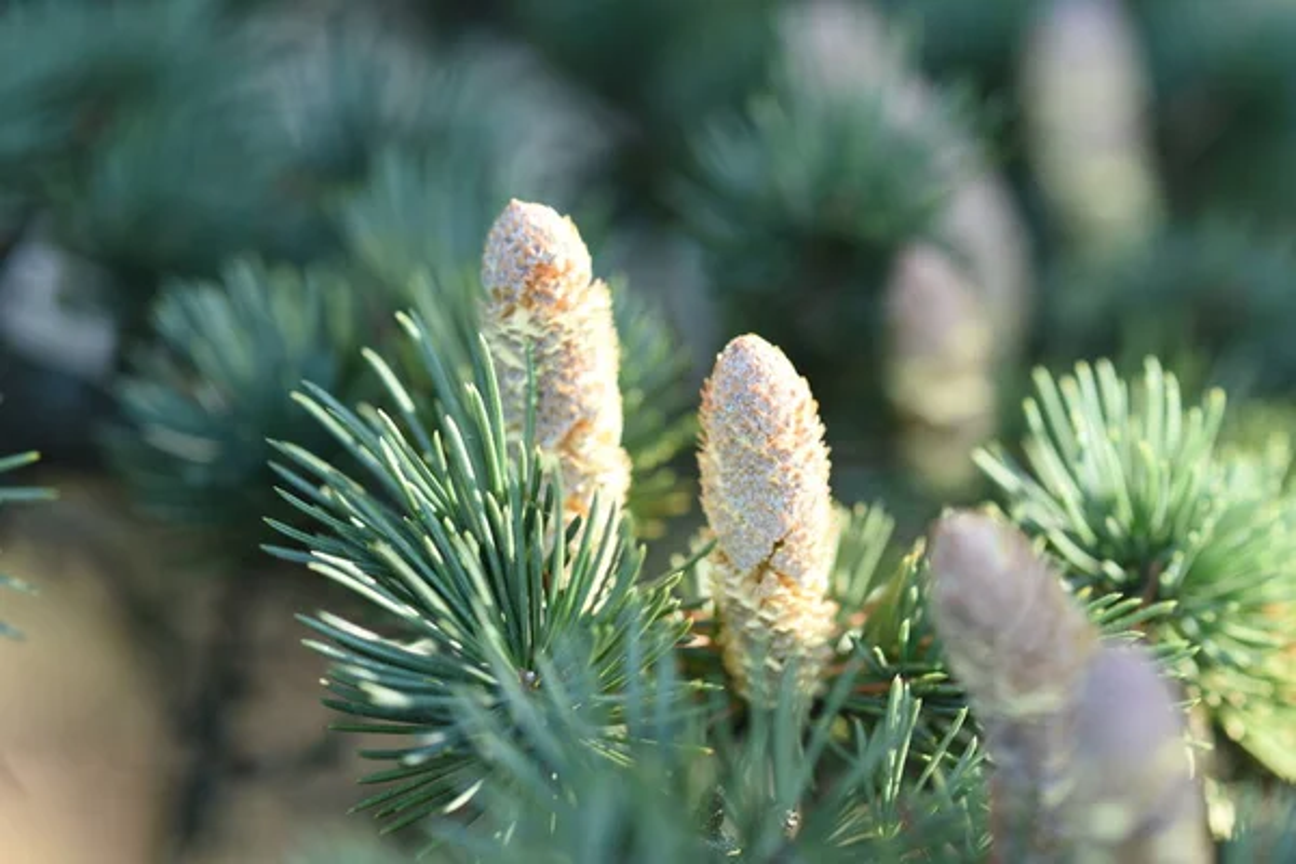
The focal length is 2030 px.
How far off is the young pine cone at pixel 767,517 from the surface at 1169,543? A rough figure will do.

Approx. 0.05 m.

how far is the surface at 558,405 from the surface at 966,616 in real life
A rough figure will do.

Approx. 0.06 m.

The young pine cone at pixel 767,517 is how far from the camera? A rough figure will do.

Approx. 0.21 m.

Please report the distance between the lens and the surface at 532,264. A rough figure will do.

Approx. 0.21 m.

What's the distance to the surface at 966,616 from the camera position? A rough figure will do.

Approx. 0.18 m.

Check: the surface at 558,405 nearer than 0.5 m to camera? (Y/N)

Y.

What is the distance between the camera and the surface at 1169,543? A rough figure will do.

Approx. 0.23 m.

